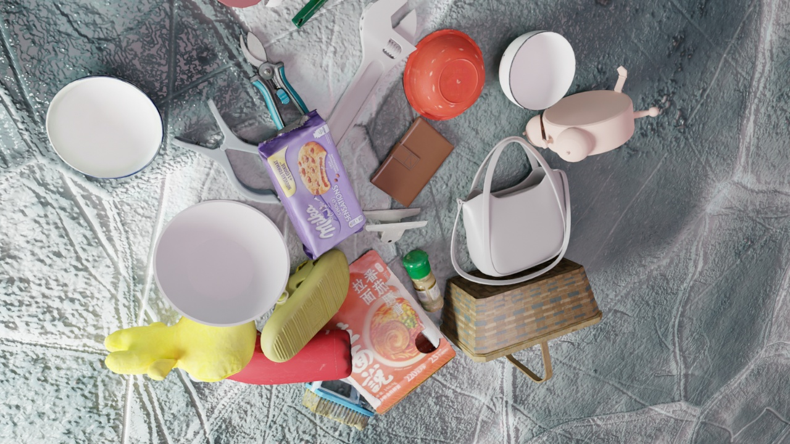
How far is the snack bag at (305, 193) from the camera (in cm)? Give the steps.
Edges: (282, 130), (334, 247)
True span ~ 17.4 cm
Span in the image = sqrt((334 - 282)**2 + (247 - 130)**2) = 128 px
Focal length ~ 570 px
Distance from the camera = focal length * true span / span in the image = 570 * 17.4 / 128 = 77.5 cm
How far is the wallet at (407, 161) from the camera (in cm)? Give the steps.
Edges: (435, 128), (385, 193)
True span ~ 12.3 cm
Span in the image = sqrt((435 - 385)**2 + (193 - 128)**2) = 82 px
Distance from the camera = focal length * true span / span in the image = 570 * 12.3 / 82 = 85.5 cm
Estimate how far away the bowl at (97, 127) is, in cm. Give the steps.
Edges: (45, 127), (162, 127)
True span ~ 13.5 cm
Span in the image = 162 - 45 = 117 px
Distance from the camera = focal length * true span / span in the image = 570 * 13.5 / 117 = 65.8 cm
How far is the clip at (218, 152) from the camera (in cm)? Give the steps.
Edges: (208, 100), (278, 203)
True span ~ 16.5 cm
Span in the image = sqrt((278 - 208)**2 + (203 - 100)**2) = 125 px
Distance from the camera = focal length * true span / span in the image = 570 * 16.5 / 125 = 75.2 cm
